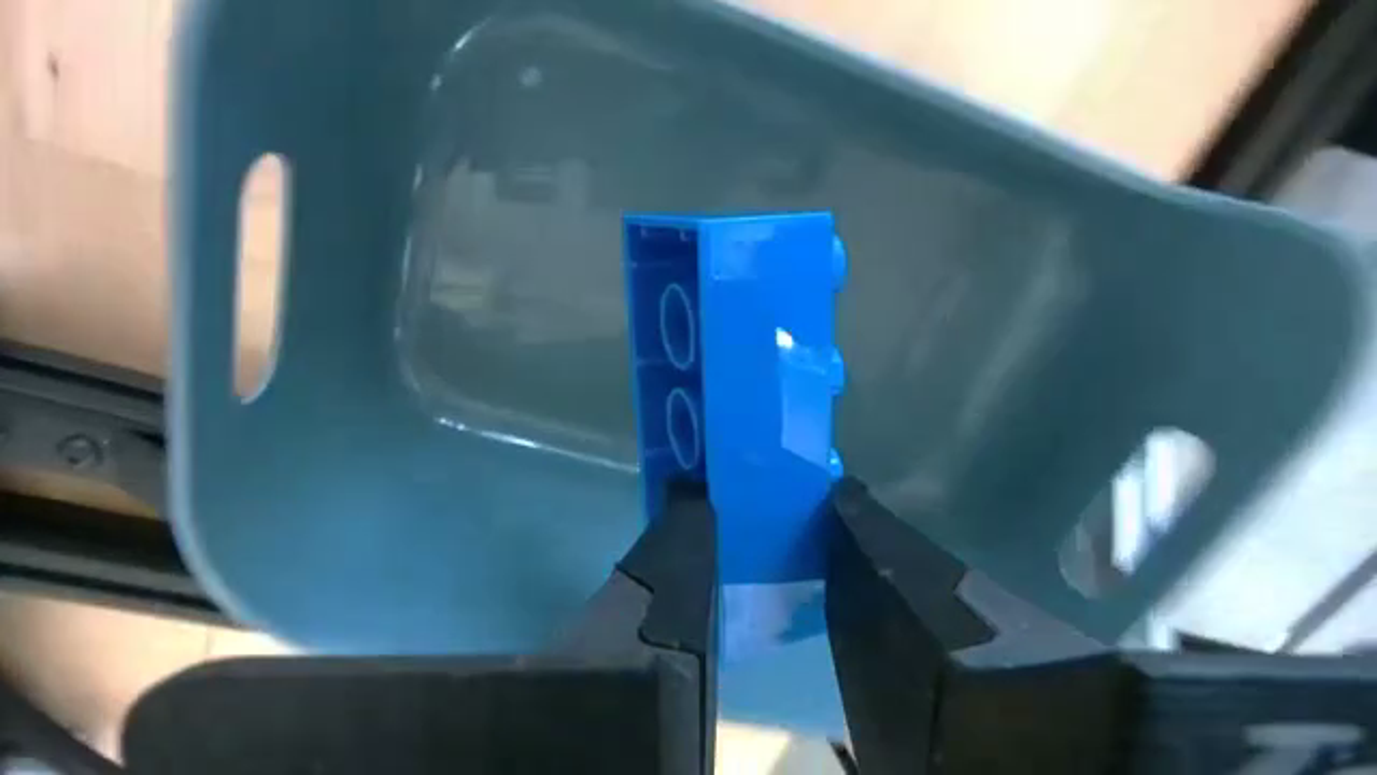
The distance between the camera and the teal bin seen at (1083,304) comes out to 20 centimeters.
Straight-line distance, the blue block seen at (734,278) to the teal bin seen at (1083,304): 15 centimeters.
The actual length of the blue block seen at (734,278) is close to 5 centimeters.
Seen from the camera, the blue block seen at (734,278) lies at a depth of 9 centimeters.
